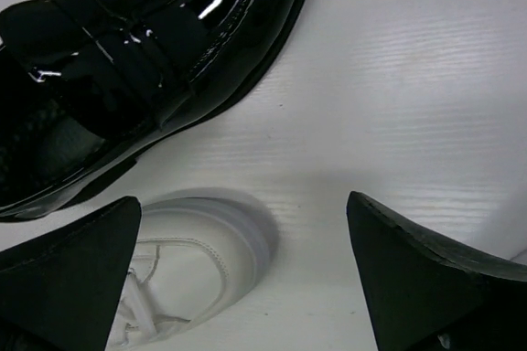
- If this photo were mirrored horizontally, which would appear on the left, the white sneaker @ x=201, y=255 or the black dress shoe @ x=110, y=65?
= the white sneaker
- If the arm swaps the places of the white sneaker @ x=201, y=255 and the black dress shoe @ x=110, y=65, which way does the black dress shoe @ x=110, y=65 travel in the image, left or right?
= right
